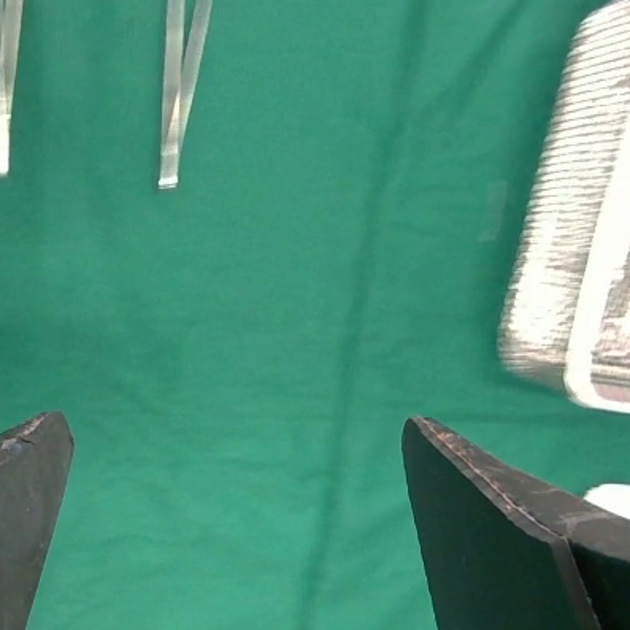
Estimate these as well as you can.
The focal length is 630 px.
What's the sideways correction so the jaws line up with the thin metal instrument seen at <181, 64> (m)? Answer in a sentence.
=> In the left-right direction, the thin metal instrument seen at <181, 64> is displaced from the claw by 0.033 m left.
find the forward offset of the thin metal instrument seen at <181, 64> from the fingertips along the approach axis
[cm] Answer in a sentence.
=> The forward offset of the thin metal instrument seen at <181, 64> from the gripper's fingertips along the approach axis is 22.6 cm.
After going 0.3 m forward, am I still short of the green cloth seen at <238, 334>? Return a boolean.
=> false
